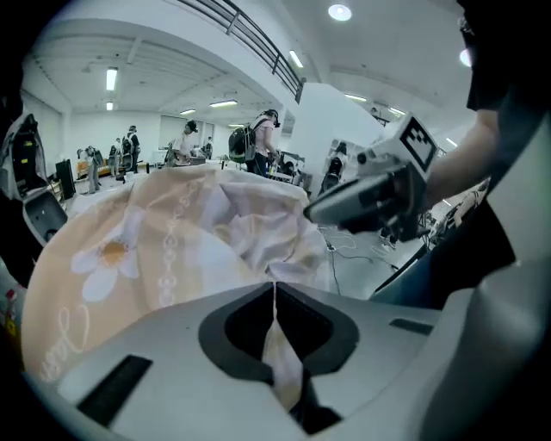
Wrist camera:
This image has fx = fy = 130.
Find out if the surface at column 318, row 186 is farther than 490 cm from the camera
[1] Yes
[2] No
2
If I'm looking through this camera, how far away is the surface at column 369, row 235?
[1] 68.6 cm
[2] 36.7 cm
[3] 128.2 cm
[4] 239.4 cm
4
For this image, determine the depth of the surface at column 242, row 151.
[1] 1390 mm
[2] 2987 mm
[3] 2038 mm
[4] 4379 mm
1
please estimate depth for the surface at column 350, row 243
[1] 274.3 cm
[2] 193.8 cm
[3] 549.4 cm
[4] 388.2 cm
2
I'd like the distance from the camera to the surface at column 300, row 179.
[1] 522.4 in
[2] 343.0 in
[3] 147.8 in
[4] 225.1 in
3
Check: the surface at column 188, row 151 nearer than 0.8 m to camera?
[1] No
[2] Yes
1
